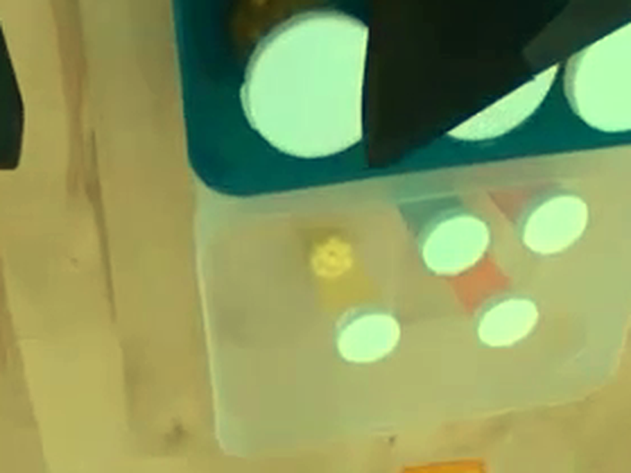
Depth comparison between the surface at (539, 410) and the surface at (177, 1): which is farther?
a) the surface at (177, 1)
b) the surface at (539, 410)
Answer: b) the surface at (539, 410)
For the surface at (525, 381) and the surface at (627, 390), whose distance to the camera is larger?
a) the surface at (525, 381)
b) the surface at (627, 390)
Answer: b) the surface at (627, 390)
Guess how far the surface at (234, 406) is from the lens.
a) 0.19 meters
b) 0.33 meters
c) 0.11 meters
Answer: b) 0.33 meters
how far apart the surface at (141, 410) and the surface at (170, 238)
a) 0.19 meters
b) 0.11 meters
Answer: b) 0.11 meters
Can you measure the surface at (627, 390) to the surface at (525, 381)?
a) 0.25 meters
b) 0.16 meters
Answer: b) 0.16 meters
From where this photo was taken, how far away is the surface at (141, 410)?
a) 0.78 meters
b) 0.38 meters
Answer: b) 0.38 meters
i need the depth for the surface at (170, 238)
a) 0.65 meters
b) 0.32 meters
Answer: b) 0.32 meters
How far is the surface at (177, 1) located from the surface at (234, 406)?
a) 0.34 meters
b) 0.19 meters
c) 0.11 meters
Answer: b) 0.19 meters
